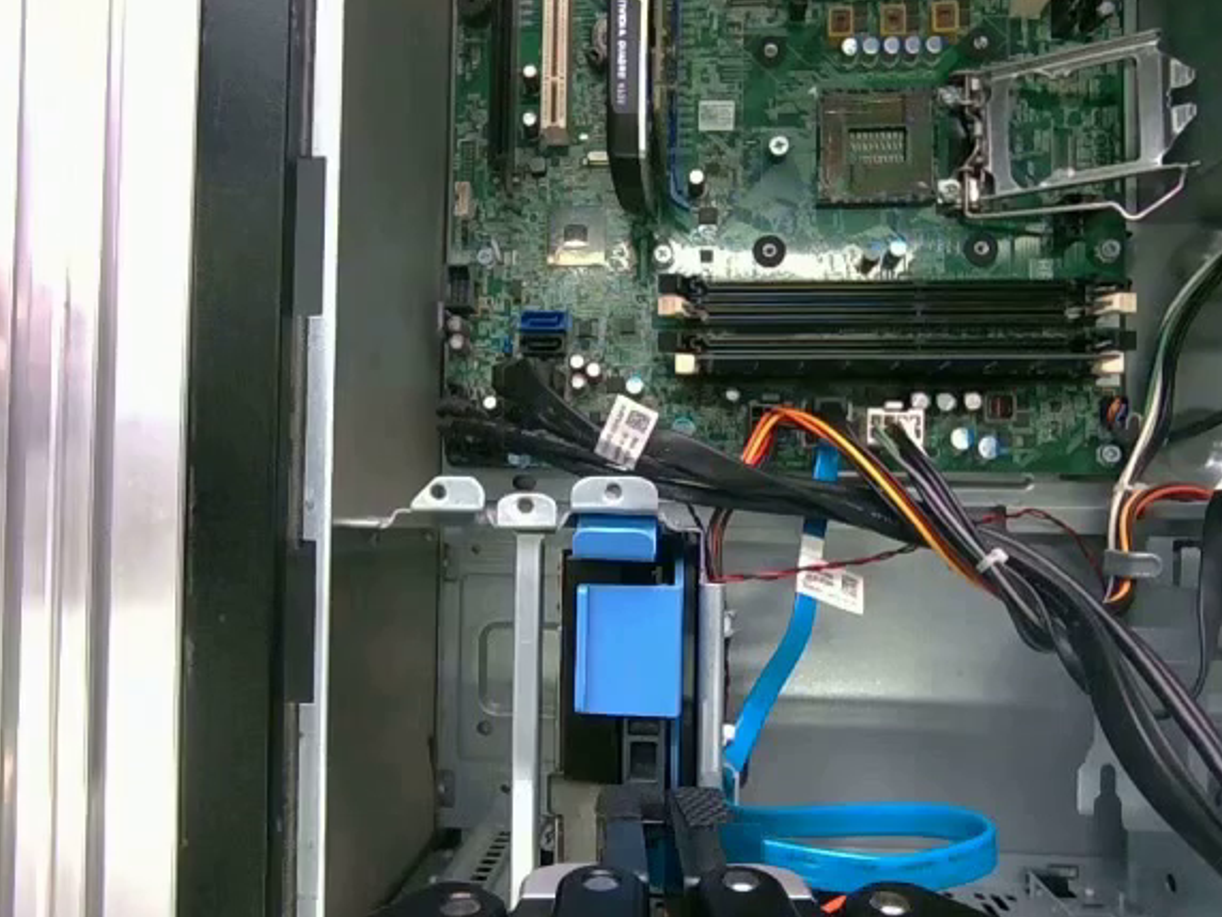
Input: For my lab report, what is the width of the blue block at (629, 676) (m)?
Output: 0.021 m, roughly.
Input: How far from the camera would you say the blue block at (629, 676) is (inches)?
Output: I'd estimate 6.6 in.
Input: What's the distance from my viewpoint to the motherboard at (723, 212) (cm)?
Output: Estimated at 31.1 cm.
